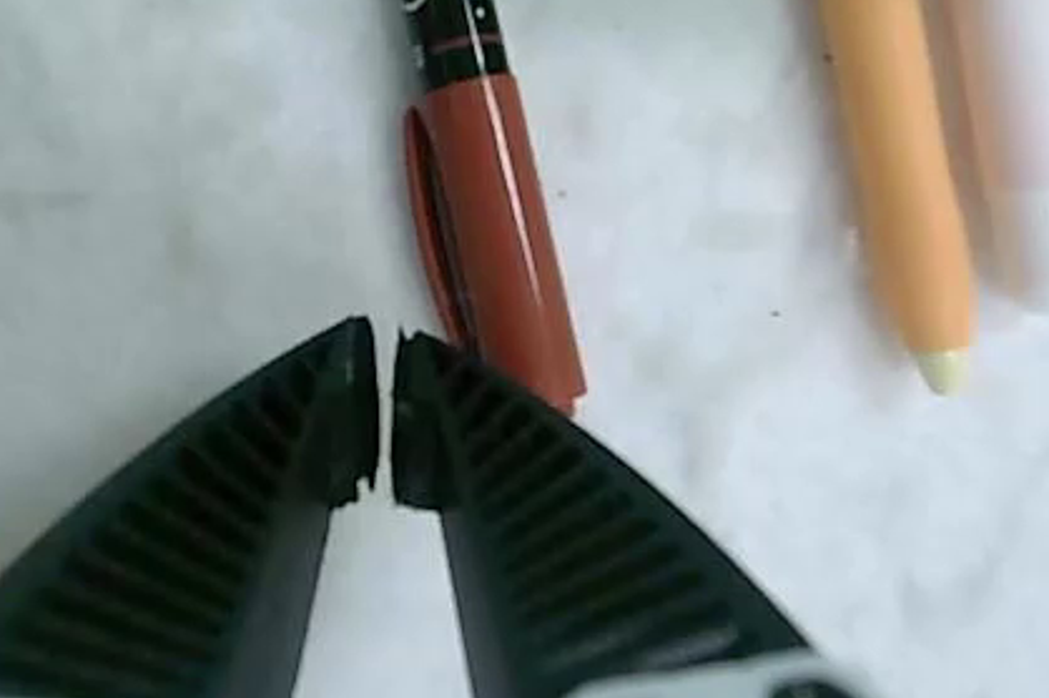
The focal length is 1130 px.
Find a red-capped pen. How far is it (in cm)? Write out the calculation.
Position in the image: (473, 161)
Opposite edges: (404, 132), (521, 105)
Size in pixels = sqrt((521 - 404)**2 + (132 - 105)**2) = 120 px
Physical size ~ 1.8 cm
Depth = focal length * physical size / size in pixels = 1130 * 1.8 / 120 = 16.9 cm
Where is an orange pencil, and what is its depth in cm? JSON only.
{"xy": [884, 151], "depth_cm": 17.8}
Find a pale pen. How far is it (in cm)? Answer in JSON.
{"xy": [1032, 161], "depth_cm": 18.2}
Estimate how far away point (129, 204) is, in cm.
16.3
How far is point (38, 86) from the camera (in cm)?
16.1
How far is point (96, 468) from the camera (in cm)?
16.2
